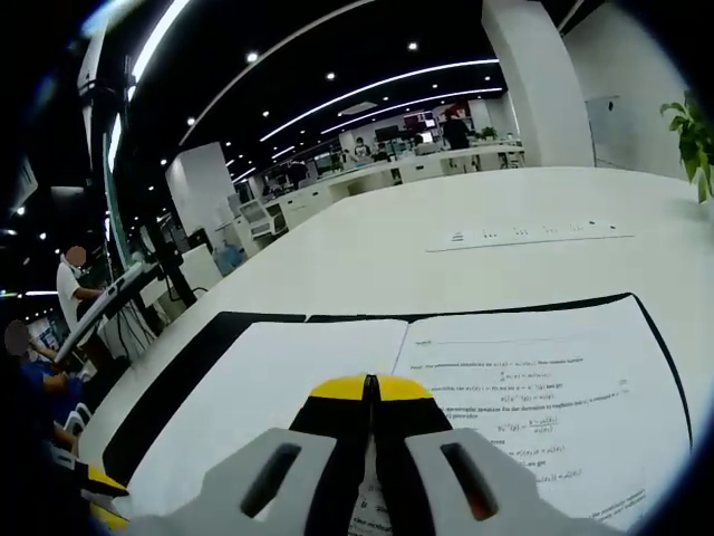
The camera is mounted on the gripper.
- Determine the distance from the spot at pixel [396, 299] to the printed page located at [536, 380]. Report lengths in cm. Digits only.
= 13.9
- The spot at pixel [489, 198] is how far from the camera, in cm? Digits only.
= 40.3
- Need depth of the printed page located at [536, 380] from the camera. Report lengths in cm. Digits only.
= 8.7
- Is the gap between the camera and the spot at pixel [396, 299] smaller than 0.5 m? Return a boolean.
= True
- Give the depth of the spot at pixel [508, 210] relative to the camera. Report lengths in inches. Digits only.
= 12.5
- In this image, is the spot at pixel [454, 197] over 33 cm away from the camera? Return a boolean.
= True
